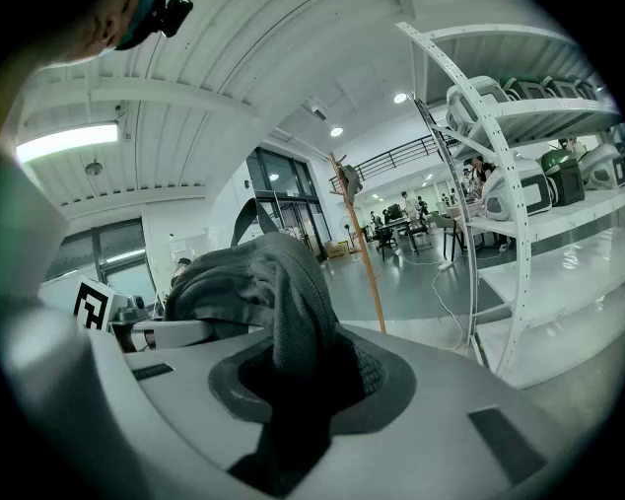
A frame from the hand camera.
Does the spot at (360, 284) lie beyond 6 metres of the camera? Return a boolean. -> false
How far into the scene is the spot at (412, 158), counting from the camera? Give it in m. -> 4.66 metres
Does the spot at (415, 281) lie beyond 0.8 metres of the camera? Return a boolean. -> true
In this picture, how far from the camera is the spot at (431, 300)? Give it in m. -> 1.21 metres
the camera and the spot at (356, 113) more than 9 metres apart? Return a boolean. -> false
